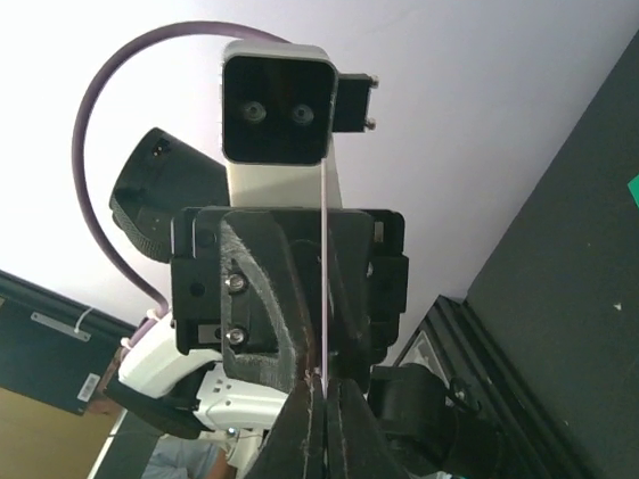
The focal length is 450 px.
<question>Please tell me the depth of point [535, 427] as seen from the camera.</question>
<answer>The depth is 42.6 cm.</answer>
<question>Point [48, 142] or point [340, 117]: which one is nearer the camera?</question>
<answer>Closer: point [340, 117]</answer>
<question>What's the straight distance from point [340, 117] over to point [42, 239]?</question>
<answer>My estimate is 72.2 cm.</answer>
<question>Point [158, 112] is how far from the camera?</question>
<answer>About 63.0 cm from the camera.</answer>
